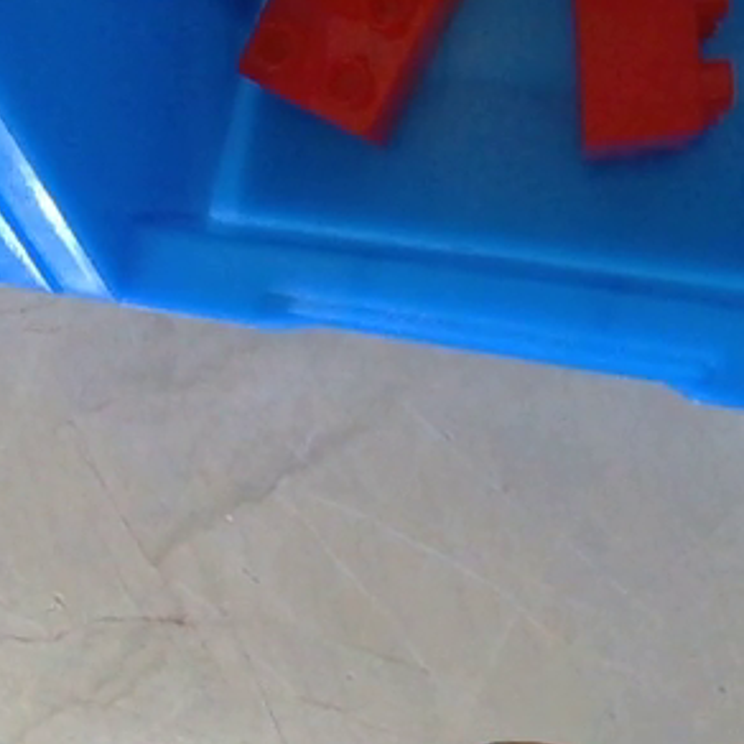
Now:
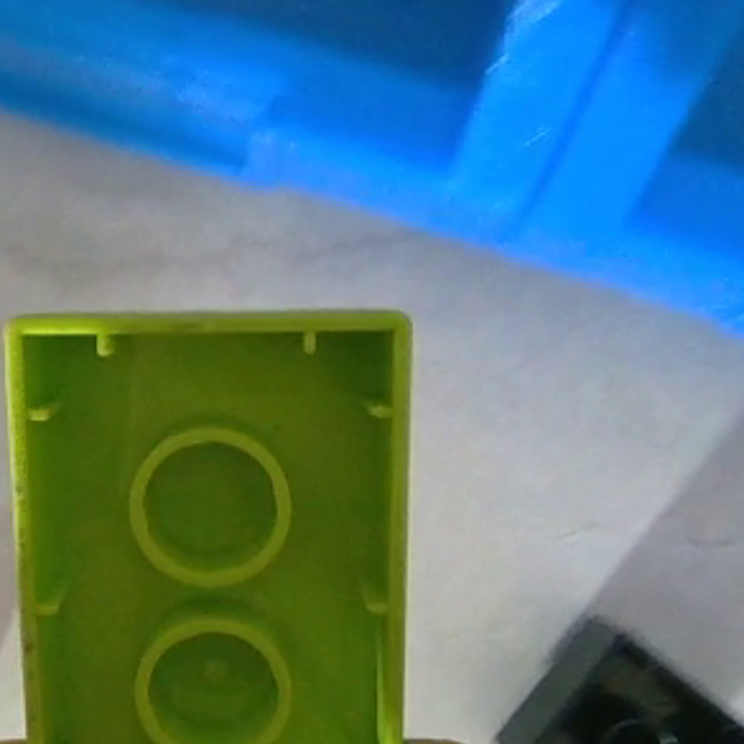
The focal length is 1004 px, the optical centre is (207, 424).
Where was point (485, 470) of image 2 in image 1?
out of view
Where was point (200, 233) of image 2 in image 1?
out of view
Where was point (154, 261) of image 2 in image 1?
out of view
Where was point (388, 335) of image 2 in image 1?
moved
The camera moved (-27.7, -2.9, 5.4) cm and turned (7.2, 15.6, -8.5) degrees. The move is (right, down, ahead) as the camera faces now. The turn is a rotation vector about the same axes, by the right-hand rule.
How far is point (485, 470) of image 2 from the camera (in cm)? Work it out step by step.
Match in image 1: out of view, so can't triangulate
Depth ≈ 19.7 cm
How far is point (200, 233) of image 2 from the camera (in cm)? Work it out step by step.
Match in image 1: out of view, so can't triangulate
Depth ≈ 20.3 cm
